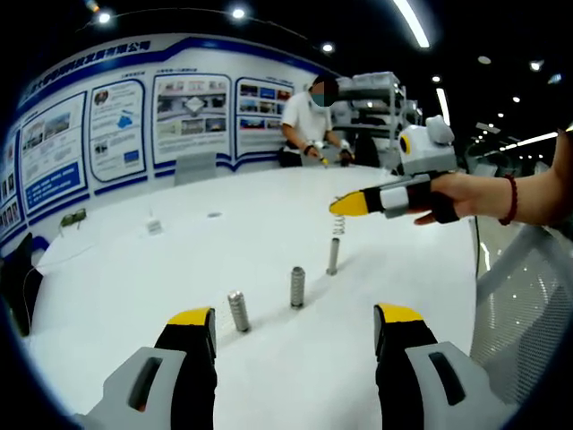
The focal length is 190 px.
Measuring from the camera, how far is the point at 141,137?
1.370m

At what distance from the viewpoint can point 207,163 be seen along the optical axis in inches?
62.20

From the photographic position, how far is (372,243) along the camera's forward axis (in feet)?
1.183

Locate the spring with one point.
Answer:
(337,219)

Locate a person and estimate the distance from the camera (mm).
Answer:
(313, 121), 1477 mm

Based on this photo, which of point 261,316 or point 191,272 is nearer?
point 261,316

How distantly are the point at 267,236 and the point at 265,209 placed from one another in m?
0.167

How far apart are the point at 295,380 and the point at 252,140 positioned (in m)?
2.542

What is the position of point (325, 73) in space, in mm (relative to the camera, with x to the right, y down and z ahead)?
(623, -2666, 2689)

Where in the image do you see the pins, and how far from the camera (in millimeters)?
(297, 287), 202 millimeters

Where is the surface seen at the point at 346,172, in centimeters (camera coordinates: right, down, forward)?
(38.2, -32.9, 126.1)

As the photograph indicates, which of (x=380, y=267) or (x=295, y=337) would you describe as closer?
(x=295, y=337)

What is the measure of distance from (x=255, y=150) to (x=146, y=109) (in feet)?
5.036

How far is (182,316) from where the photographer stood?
85 mm

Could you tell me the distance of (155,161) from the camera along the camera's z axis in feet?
5.196

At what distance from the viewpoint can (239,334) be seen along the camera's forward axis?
0.175 m

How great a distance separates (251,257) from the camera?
316mm

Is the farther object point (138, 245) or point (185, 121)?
point (185, 121)

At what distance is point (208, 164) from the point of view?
1.580 m

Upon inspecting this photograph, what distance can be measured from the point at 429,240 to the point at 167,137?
225.8 cm
